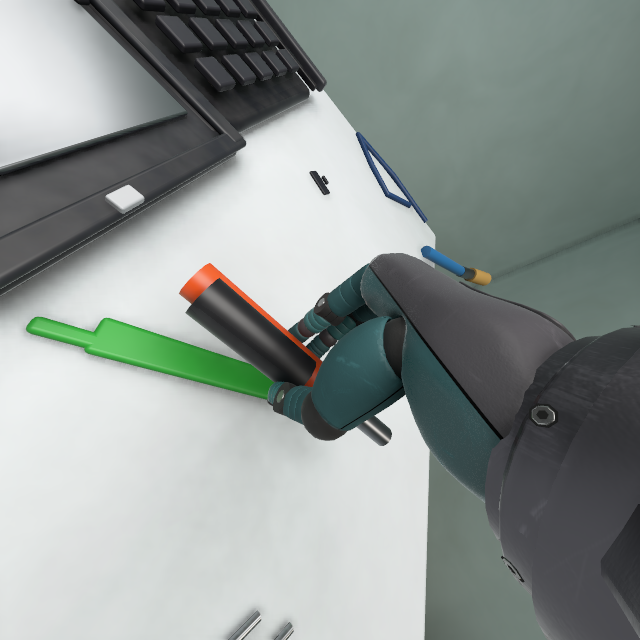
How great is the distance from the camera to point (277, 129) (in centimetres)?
42.0

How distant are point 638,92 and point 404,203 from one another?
1.438 meters

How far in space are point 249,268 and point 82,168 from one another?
0.485 feet

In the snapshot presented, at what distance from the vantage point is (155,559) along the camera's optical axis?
0.159 meters

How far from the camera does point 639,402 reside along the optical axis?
33 mm

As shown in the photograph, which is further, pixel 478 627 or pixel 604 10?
pixel 604 10

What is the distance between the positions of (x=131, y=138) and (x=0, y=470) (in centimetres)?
25.8

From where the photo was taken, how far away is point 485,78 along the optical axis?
1226 mm

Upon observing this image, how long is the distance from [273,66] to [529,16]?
1454mm

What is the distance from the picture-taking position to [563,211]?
4.947 feet

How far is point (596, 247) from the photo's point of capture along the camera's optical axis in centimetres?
149.9

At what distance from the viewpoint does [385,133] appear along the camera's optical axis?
1498 mm

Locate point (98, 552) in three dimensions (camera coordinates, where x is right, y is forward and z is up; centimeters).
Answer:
(-12.7, 14.5, -13.3)

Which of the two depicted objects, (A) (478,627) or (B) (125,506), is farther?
(A) (478,627)

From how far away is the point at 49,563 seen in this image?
13.3cm

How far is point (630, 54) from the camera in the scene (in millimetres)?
1057

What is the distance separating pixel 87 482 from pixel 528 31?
1.940m

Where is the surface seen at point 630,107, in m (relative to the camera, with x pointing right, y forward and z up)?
(1.417, 1.156, 0.970)

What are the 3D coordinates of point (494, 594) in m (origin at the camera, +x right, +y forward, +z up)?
(0.657, 0.954, -1.033)

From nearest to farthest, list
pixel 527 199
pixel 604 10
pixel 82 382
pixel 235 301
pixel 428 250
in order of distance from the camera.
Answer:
pixel 235 301 < pixel 82 382 < pixel 428 250 < pixel 604 10 < pixel 527 199

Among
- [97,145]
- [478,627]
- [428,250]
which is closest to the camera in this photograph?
[97,145]

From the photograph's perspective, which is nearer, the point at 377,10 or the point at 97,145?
the point at 97,145

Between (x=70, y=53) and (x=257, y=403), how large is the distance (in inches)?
13.22
